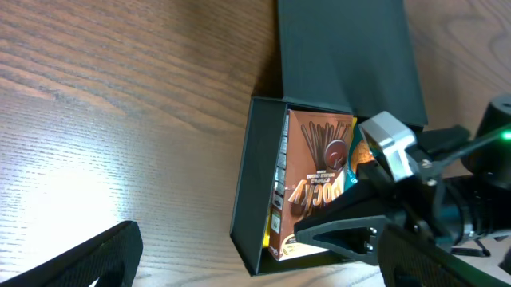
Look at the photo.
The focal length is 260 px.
Q1. What is the lateral distance, with direction, from the gripper tips to the box at (350, 72)?
A1. 9.8 cm to the right

Q2. Along the gripper's pointing direction, would the box at (350, 72) lie beyond a 50 cm advance?
A2. no

Q3. Using the camera on the wrist, should the hand be nudged up or down to point right at the box at (350, 72)?
A3. up

